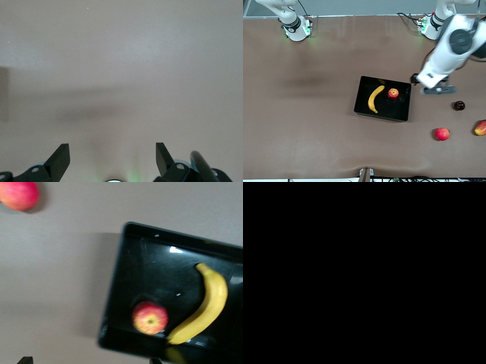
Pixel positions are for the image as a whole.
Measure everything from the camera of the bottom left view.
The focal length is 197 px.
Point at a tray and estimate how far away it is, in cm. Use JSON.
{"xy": [158, 261], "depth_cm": 44.2}
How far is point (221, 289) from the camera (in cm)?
40.3
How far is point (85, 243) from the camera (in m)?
0.443
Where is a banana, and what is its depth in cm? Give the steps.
Position in the image: (208, 307)
Edges: (188, 340), (216, 271)
Size in pixels = √((216 - 188)² + (340 - 271)²) = 74 px
Actual size ≈ 16.1 cm
Depth = focal length · actual size / size in pixels = 197 · 16.1 / 74 = 42.9 cm
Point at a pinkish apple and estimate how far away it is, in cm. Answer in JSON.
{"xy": [15, 190], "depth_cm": 36.5}
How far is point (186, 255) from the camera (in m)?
0.435
